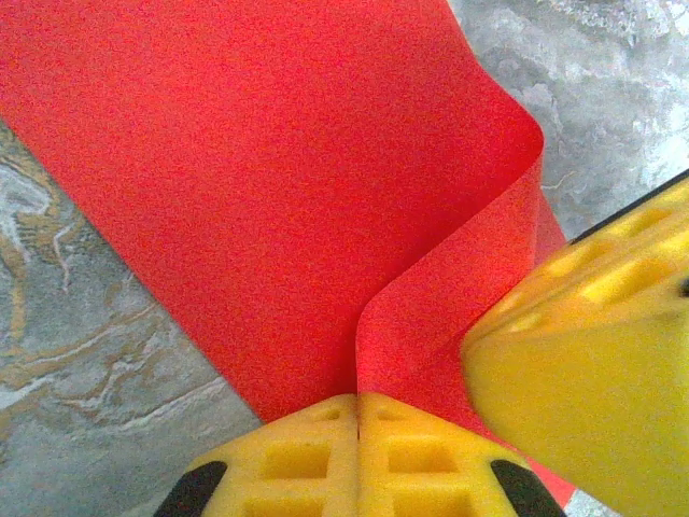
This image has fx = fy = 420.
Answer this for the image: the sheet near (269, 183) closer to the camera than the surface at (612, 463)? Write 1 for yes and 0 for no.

0

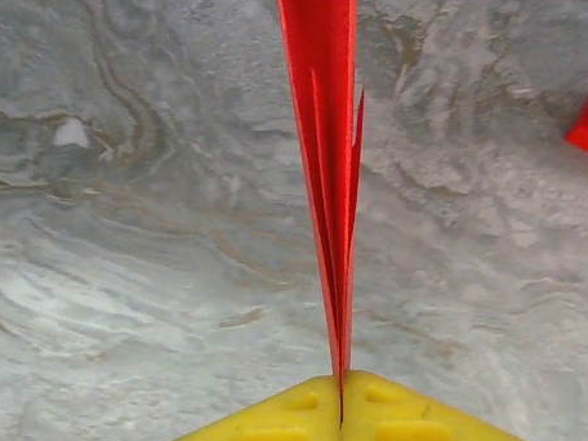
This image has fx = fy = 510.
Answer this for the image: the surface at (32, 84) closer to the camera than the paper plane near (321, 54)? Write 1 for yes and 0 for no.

0

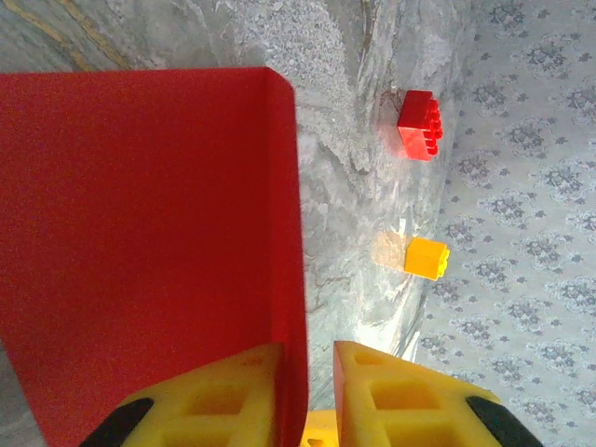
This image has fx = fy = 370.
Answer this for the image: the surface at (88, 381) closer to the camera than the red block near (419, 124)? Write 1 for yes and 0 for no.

1

